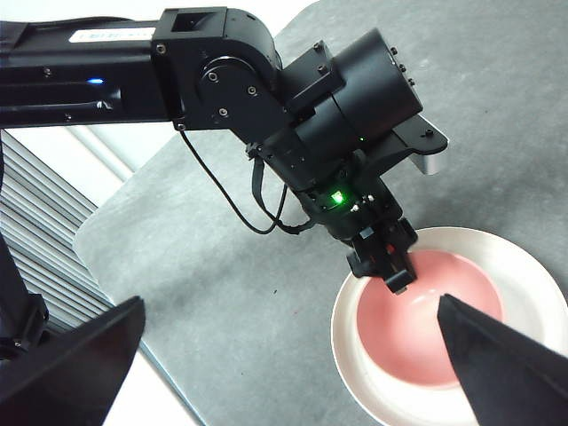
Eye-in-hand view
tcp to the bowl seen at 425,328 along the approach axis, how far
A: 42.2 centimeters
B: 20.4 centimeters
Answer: B
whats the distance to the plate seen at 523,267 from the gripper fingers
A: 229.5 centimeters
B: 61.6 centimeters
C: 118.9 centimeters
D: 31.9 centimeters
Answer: D
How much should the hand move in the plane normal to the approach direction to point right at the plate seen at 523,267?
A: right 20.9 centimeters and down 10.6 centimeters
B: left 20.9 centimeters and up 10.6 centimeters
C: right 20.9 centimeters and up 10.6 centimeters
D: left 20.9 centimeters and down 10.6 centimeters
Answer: A
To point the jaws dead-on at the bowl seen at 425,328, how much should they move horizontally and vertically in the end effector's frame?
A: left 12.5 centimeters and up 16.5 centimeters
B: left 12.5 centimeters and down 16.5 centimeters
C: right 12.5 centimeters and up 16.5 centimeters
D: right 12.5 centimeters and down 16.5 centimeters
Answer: D
